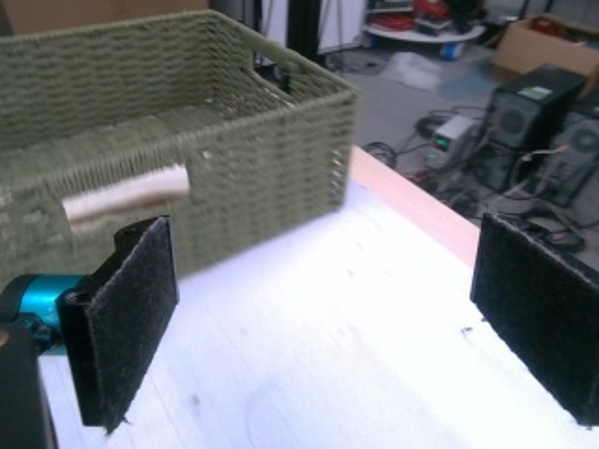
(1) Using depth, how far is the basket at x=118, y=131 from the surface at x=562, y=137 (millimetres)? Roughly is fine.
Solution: About 1464mm.
